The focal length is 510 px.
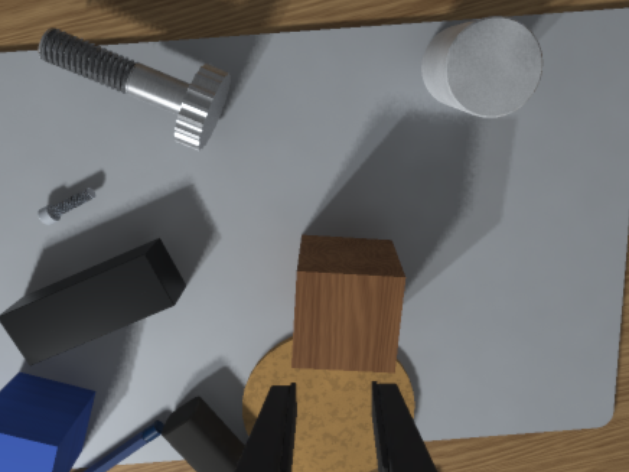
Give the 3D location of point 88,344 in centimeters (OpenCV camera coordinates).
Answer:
(-12.5, 5.9, 29.6)

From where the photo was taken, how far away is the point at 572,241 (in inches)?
10.64

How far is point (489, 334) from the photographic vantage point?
0.950ft

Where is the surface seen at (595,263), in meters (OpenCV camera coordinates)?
(0.154, 0.015, 0.274)

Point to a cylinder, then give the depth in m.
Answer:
(484,67), 0.192 m

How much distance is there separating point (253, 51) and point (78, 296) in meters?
0.148

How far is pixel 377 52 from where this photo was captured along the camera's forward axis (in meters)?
0.240

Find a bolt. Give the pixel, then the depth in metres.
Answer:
[146, 84], 0.222 metres

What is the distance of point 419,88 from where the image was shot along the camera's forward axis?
9.65 inches

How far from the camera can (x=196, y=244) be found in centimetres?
27.5

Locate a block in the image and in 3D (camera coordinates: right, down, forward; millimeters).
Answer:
[94,302], at (-108, 32, 261)

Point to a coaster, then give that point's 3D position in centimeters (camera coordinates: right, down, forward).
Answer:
[323, 413], at (0.6, 10.2, 30.4)

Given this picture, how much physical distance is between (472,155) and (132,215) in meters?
0.179

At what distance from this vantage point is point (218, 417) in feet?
1.001

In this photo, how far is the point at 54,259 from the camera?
0.279 metres

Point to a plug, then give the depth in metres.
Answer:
(204, 442), 0.291 metres

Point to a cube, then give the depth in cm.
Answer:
(346, 305), 23.1 cm

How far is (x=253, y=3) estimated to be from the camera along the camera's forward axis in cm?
23.6
